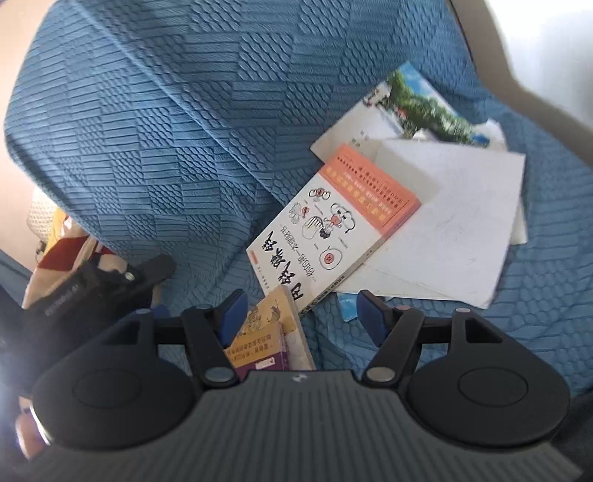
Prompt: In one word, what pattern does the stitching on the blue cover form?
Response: Squares

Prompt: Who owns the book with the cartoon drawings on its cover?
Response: The photo doesn't show who owns that book, so I can't tell.

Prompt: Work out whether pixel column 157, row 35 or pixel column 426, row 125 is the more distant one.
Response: Pixel column 426, row 125

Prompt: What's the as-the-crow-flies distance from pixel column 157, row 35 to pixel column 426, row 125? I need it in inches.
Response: 13.2 inches

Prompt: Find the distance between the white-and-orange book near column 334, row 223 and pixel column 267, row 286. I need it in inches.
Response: 4.3 inches

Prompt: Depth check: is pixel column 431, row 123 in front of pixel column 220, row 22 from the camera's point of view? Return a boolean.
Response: False

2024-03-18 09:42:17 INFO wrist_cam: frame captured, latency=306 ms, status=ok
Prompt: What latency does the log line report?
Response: The log line reports a latency of 306 ms.

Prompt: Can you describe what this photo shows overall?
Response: A black gripper with blue pads on its fingers reaches over a surface covered with a quilted blue cover. Several books and a white sheet or folder lie on the cover, and one of the books has cartoon drawings on it. Some striped fabric and another dark piece of equipment are at the left.

